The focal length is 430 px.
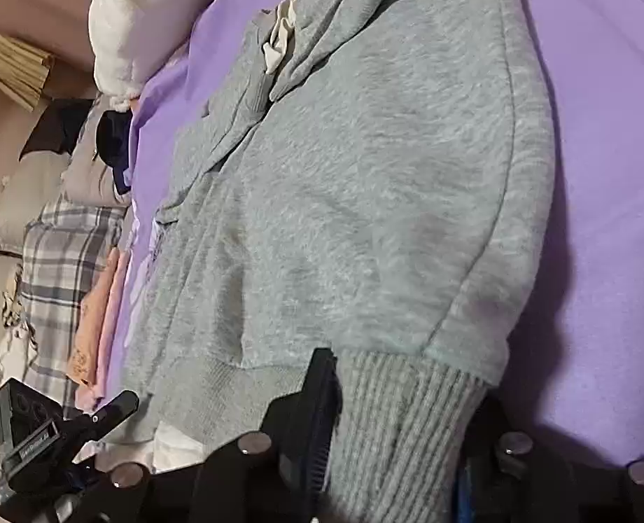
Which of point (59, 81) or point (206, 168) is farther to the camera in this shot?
point (59, 81)

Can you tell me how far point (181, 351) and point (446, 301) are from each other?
0.214m

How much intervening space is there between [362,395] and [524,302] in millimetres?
40

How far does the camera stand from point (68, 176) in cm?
111.6

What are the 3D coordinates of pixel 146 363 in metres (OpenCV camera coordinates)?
(-0.147, 0.083, 0.331)

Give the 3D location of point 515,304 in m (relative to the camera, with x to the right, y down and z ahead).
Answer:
(0.040, 0.009, 0.083)

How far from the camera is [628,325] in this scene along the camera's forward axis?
68mm

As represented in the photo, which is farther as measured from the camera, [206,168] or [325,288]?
[206,168]

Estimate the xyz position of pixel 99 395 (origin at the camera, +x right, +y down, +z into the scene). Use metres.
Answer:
(-0.376, 0.217, 0.623)

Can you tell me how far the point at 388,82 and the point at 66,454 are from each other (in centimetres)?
33.0

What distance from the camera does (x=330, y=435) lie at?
8.6 cm

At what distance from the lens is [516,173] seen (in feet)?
0.307

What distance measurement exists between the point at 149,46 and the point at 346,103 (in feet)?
1.938

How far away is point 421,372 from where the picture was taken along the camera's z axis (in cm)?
8.0

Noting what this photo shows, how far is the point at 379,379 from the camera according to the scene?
0.084 meters

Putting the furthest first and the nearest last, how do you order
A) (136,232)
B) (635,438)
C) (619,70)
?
(136,232) → (619,70) → (635,438)

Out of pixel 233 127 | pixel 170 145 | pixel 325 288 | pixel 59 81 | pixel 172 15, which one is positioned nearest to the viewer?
pixel 325 288

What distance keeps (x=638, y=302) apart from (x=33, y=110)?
85.87 inches

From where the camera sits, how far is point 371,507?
0.239ft

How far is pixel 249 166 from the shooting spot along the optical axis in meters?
0.291

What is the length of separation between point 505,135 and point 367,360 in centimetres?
6.6

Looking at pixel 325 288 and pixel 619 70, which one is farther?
pixel 325 288

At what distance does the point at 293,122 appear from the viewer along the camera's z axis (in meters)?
0.251
